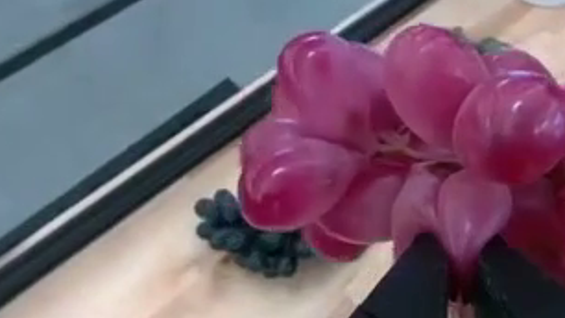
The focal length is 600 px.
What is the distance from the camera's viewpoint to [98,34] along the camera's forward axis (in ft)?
6.76

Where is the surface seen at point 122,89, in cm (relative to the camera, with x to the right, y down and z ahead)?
(-46.2, -20.6, 189.1)

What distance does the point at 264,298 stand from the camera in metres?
0.50

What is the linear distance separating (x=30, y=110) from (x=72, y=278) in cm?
149.6

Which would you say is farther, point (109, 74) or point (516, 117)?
point (109, 74)

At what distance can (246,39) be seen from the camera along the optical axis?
192.4cm

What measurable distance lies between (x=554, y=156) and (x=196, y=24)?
1.98m

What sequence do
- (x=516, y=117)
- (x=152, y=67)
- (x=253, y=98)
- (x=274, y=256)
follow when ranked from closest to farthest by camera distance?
(x=516, y=117)
(x=274, y=256)
(x=253, y=98)
(x=152, y=67)

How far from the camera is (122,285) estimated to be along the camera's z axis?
531mm

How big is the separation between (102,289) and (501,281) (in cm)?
49.5

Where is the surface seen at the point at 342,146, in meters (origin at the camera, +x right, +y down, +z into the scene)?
(0.012, -0.002, 0.121)

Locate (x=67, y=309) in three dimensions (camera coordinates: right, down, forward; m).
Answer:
(-0.172, 0.123, 0.528)

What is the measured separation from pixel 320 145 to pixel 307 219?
0.01m

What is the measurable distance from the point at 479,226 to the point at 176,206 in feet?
1.60

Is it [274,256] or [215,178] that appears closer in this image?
[274,256]

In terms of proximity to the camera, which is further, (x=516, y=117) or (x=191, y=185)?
(x=191, y=185)

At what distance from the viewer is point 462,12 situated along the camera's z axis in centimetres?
64.7

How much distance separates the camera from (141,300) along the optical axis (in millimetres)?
520

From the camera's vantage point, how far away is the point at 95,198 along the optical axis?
1.878 ft

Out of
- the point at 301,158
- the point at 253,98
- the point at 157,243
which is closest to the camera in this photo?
the point at 301,158

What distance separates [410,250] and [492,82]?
0.04 m

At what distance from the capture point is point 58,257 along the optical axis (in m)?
0.55

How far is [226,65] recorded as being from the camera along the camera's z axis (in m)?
1.87
